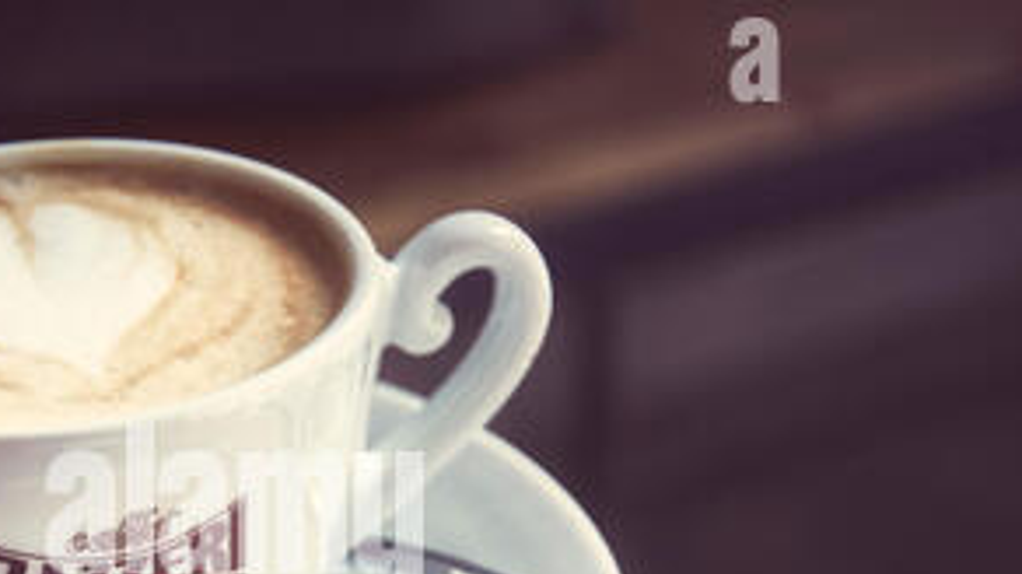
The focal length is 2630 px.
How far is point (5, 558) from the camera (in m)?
0.341
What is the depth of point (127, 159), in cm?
40.7
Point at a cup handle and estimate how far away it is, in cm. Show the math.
Pixel: (491, 341)
Edge pixels: (407, 495), (491, 215)
Span in the image = sqrt((491 - 407)**2 + (495 - 215)**2) = 292 px
Real span ~ 4.2 cm
Depth = focal length * real span / span in the image = 2630 * 4.2 / 292 = 37.8 cm
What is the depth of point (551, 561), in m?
0.396
